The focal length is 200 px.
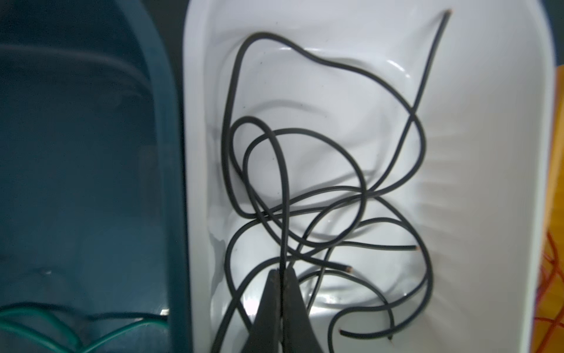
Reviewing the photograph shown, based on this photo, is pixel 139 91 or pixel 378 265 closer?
pixel 139 91

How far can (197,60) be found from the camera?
59mm

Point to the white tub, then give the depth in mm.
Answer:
(473, 153), 117 mm

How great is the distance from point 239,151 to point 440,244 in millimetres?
150

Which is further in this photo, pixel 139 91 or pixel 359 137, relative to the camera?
pixel 359 137

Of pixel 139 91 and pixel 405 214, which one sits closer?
pixel 139 91

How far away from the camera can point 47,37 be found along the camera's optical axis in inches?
3.57

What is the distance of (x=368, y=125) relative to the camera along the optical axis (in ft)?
0.449

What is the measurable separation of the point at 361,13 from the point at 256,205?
114mm

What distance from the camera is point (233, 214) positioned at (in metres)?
0.123

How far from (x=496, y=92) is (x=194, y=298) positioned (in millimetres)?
168

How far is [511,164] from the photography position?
0.339ft

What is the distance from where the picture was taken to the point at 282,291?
0.085m

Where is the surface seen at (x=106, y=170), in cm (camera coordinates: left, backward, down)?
(9.3, -10.7, 0.0)

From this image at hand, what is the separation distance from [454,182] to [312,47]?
0.395ft

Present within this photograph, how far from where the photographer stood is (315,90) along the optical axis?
0.417ft

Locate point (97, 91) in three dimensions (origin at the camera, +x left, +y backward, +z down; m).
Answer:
(0.094, -0.103, -0.038)

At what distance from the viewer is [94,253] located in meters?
0.109
